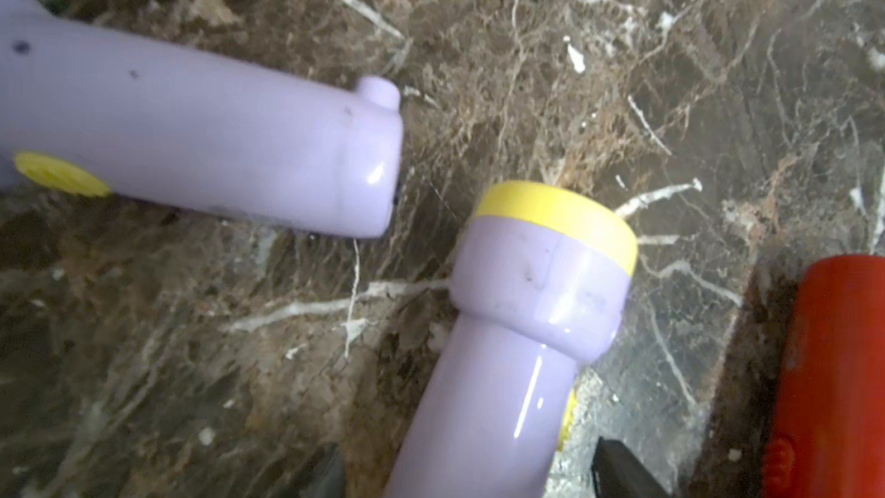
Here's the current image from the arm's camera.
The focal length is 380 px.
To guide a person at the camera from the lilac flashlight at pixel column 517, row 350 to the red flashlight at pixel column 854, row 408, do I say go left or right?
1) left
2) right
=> 2) right
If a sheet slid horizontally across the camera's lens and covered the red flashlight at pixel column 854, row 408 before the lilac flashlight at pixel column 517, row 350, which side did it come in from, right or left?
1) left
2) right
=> 2) right
